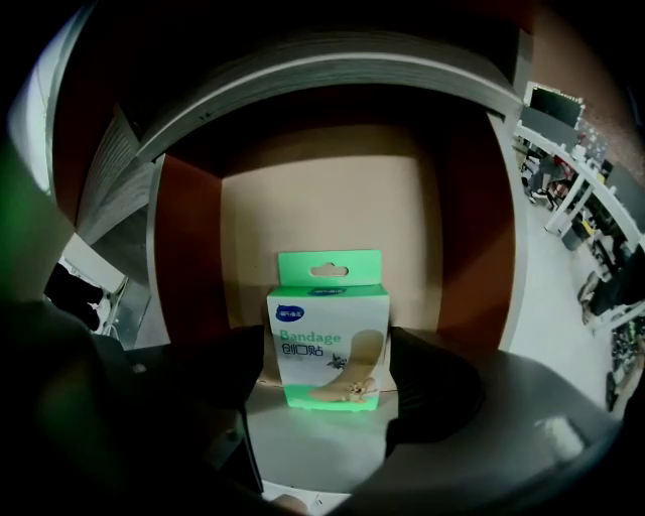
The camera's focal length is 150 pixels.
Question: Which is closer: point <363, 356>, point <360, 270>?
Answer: Point <363, 356>.

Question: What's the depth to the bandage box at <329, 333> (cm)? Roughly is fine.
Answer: 8 centimetres.

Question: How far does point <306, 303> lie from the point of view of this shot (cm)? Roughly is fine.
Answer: 8 centimetres.

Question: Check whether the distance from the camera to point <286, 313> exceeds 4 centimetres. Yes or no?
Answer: Yes.

